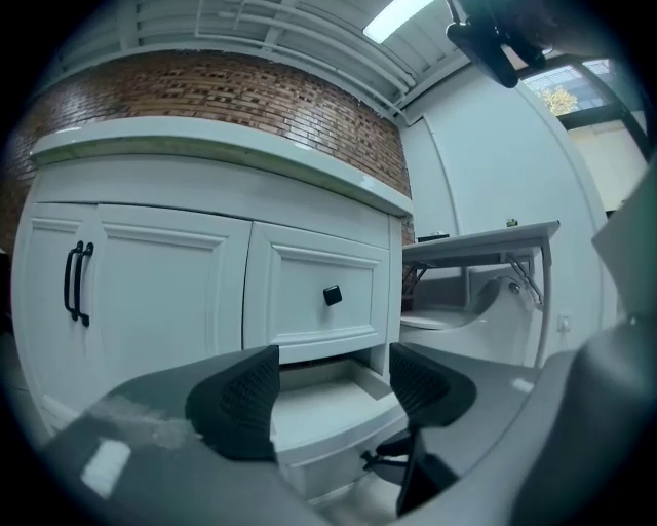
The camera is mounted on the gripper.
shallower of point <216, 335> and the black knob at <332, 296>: Point <216, 335>
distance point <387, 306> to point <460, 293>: 87 centimetres
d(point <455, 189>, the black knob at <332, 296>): 129 centimetres
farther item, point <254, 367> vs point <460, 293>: Point <460, 293>
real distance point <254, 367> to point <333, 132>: 129 centimetres
